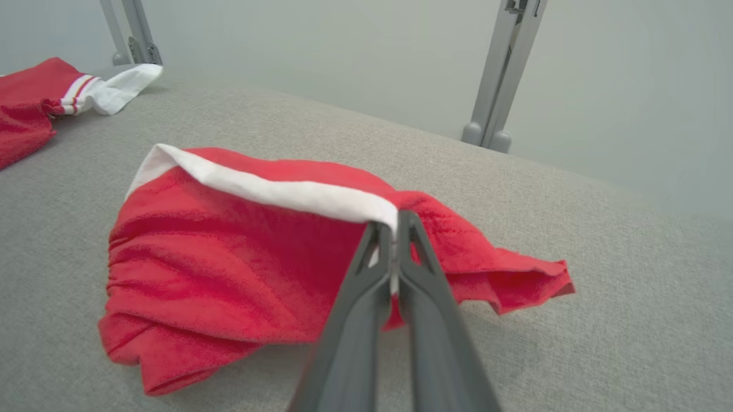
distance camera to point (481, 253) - 5.9 inches
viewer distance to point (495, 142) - 29.2 inches
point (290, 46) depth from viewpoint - 33.3 inches
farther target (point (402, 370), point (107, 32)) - point (107, 32)
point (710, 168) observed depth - 23.1 inches
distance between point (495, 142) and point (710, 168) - 15.2 inches
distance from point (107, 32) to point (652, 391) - 47.7 inches
